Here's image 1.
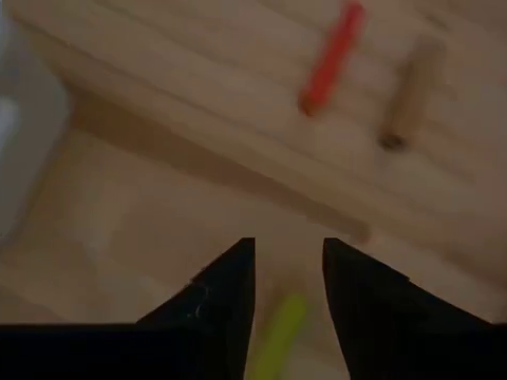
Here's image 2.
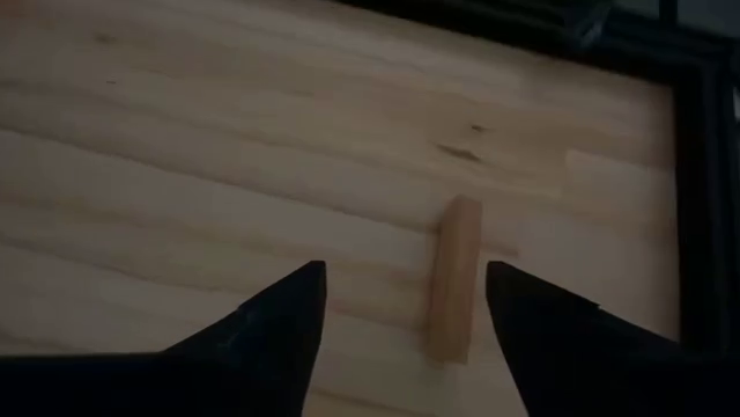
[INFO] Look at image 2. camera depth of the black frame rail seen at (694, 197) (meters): 0.210
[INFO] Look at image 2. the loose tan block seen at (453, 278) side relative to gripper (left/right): right
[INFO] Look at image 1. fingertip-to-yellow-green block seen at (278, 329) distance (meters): 0.121
